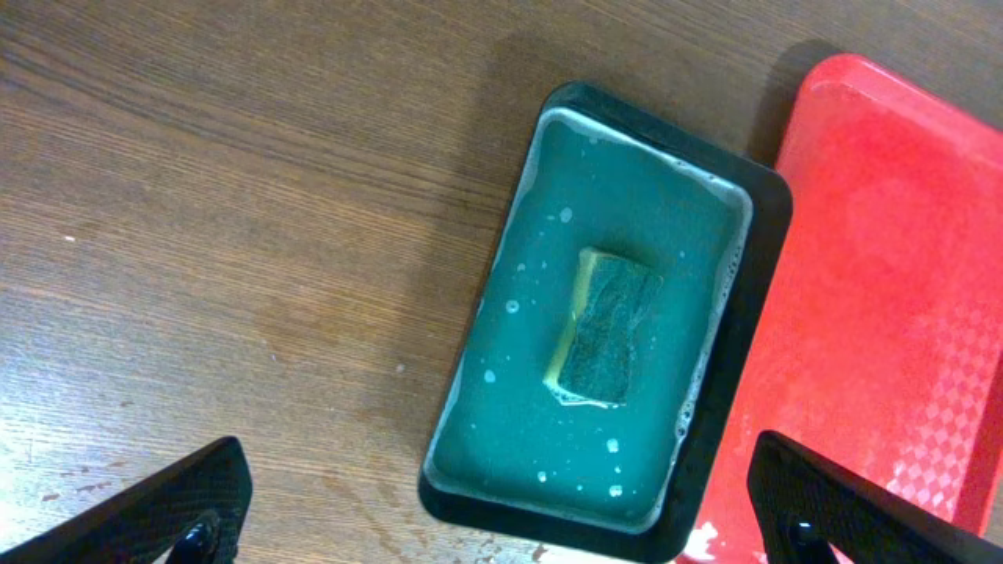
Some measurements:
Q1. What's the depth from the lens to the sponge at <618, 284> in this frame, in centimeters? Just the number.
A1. 32.8

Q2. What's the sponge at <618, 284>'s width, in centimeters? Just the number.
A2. 4.6

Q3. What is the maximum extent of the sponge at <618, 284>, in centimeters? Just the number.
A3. 9.8

